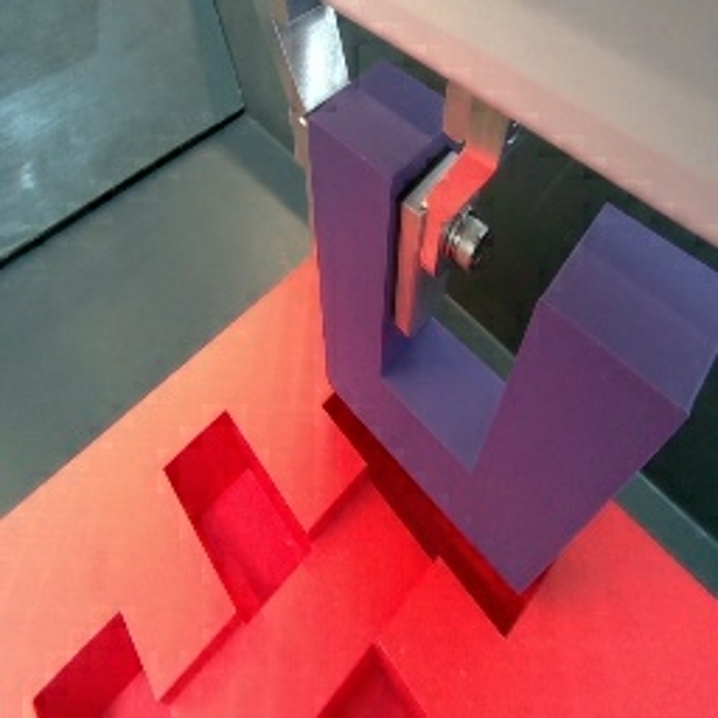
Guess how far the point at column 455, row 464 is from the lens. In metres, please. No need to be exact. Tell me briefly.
Along the camera's viewing axis, the point at column 455, row 464 is 0.15 metres out.
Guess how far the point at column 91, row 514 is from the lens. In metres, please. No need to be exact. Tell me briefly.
Along the camera's viewing axis, the point at column 91, row 514 is 0.19 metres out.
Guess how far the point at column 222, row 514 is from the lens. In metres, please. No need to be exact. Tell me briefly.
Along the camera's viewing axis, the point at column 222, row 514 is 0.23 metres out.
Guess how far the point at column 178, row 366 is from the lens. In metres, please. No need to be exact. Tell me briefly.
Along the camera's viewing axis, the point at column 178, row 366 is 0.29 metres out.
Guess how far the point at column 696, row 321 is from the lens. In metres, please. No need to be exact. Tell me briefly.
Along the camera's viewing axis, the point at column 696, row 321 is 0.09 metres out.
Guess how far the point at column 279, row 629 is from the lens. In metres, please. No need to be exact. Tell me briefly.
Along the camera's viewing axis, the point at column 279, row 629 is 0.17 metres out.
